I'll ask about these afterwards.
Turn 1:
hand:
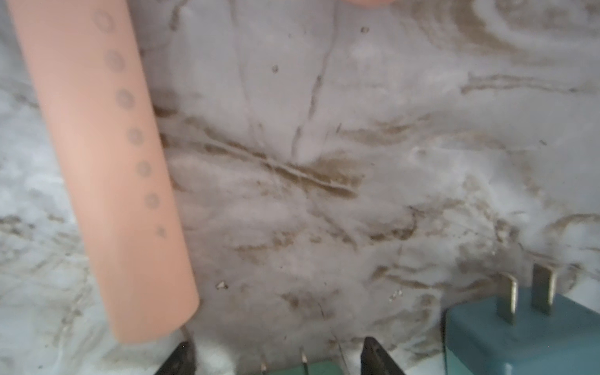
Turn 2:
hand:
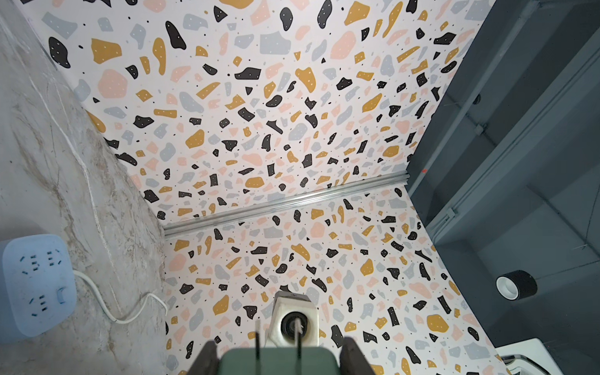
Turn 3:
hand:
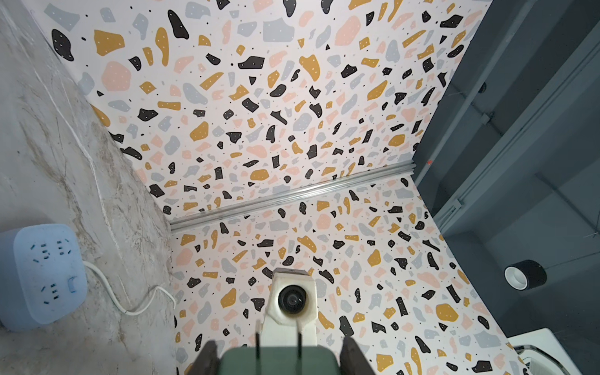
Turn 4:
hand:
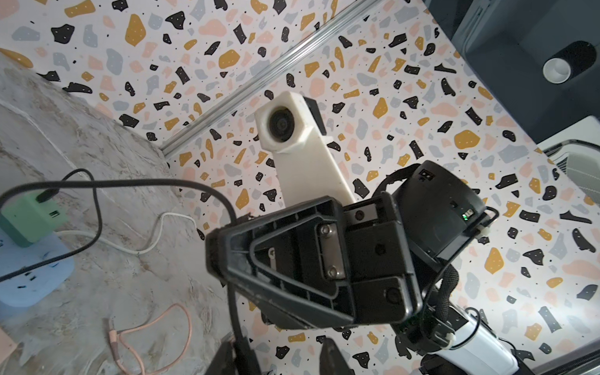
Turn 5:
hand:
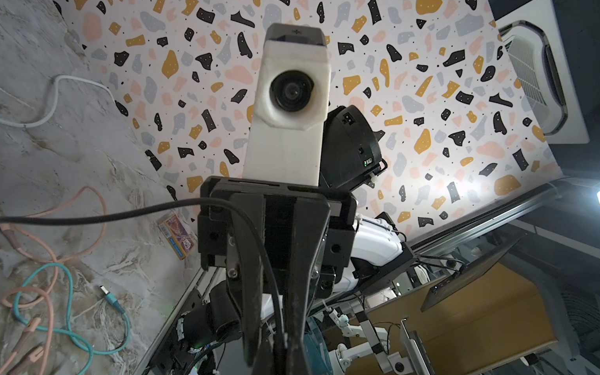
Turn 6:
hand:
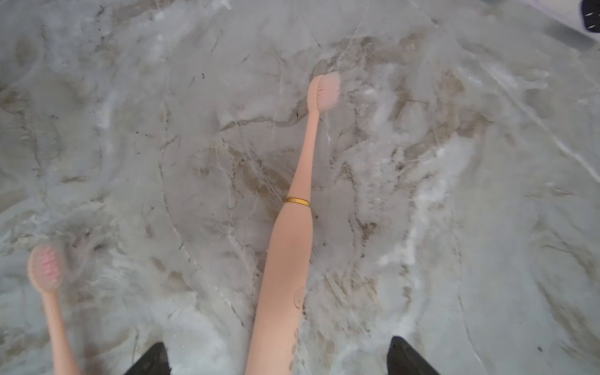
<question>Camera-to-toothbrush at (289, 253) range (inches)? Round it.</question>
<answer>It's 5 inches away.</answer>
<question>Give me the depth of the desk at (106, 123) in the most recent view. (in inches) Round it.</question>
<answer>Somewhere near 6 inches.</answer>
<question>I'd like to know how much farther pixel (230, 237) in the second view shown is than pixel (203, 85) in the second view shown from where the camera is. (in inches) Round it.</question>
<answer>It's 13 inches farther away.</answer>
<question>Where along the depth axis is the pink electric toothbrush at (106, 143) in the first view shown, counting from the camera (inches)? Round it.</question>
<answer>The pink electric toothbrush at (106, 143) in the first view shown sits about 2 inches away.</answer>
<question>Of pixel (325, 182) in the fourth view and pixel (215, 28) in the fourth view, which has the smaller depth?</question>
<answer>That would be pixel (325, 182) in the fourth view.</answer>
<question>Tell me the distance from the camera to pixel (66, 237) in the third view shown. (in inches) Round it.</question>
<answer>Approximately 11 inches.</answer>
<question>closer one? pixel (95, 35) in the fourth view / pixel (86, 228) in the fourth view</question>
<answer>Closer: pixel (86, 228) in the fourth view</answer>
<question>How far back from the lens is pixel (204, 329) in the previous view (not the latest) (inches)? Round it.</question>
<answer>Around 16 inches.</answer>
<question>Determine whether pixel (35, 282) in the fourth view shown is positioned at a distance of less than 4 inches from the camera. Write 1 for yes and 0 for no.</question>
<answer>0</answer>
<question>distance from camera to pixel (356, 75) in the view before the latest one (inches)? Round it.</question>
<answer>About 30 inches.</answer>
